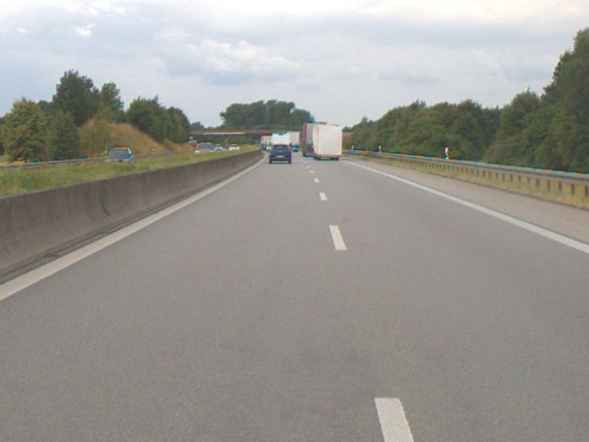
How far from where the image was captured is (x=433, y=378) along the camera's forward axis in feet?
30.3

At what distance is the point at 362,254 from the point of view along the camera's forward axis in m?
19.5

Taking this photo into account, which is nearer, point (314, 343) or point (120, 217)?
point (314, 343)

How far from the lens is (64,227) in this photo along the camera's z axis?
68.2 feet

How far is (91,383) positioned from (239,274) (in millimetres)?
7571

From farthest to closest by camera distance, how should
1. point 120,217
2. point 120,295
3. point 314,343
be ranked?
1. point 120,217
2. point 120,295
3. point 314,343

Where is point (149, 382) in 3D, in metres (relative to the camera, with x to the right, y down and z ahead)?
(-0.93, 0.98, 9.10)

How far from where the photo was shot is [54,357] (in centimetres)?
1018

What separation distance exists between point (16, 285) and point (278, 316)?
3893mm

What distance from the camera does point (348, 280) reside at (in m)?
15.9

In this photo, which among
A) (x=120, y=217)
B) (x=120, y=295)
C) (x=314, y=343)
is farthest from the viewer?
(x=120, y=217)

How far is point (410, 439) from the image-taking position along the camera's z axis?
7369 millimetres

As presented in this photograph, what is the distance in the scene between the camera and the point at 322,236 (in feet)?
75.9

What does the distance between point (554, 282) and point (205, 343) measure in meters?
5.83

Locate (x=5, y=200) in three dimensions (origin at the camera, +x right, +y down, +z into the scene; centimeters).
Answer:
(-351, -24, 1720)

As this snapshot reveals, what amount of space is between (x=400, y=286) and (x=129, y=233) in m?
9.32

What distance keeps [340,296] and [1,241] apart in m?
4.66

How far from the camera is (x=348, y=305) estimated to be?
13.4 meters

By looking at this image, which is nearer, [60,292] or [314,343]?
[314,343]

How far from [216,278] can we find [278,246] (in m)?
4.78

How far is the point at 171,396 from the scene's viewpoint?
8596mm

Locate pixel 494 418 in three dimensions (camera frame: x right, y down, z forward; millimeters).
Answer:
(1107, 1043, 7840)
